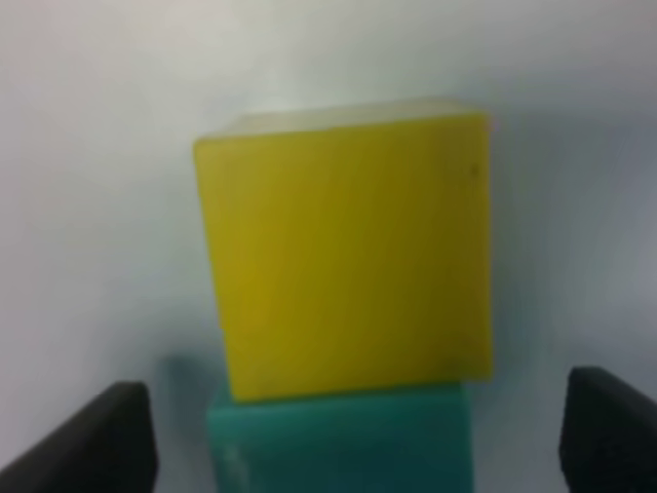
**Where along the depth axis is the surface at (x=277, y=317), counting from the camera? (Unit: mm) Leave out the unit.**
96

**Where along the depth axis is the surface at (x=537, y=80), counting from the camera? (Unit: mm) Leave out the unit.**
123

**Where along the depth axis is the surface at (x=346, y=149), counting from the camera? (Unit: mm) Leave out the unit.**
89

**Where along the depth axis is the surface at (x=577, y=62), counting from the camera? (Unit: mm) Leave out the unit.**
123

